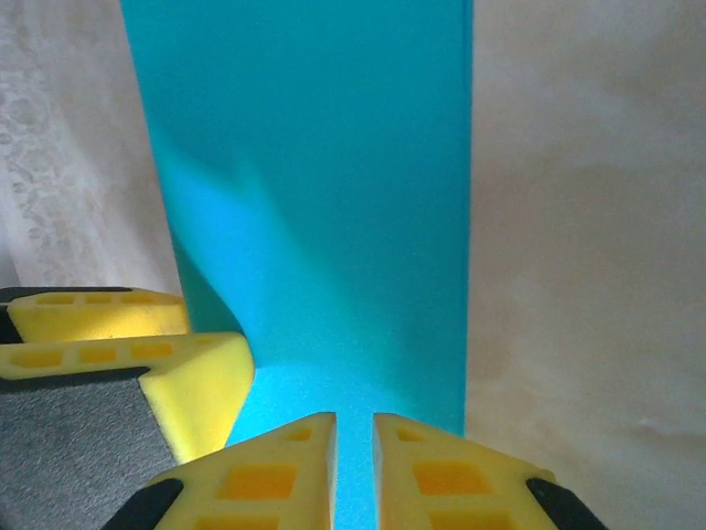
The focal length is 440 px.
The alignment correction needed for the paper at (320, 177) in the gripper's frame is 8mm to the left and 49mm up.
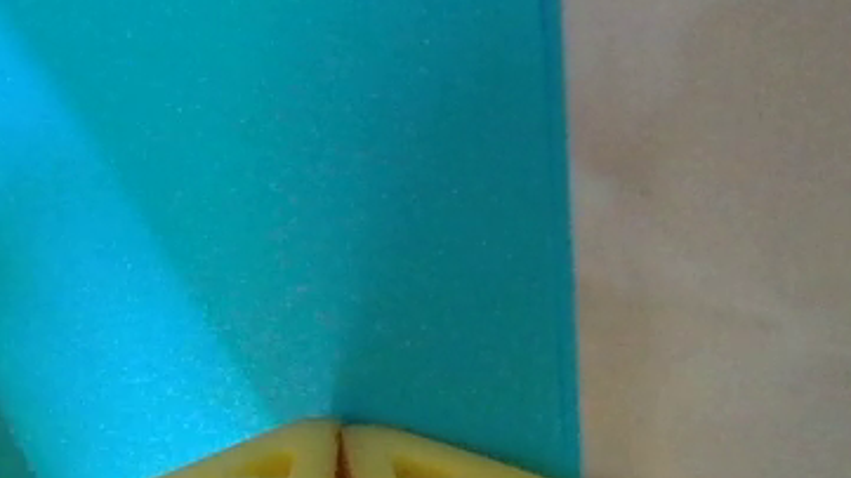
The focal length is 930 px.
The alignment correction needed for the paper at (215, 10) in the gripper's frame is 13mm to the left and 44mm up.
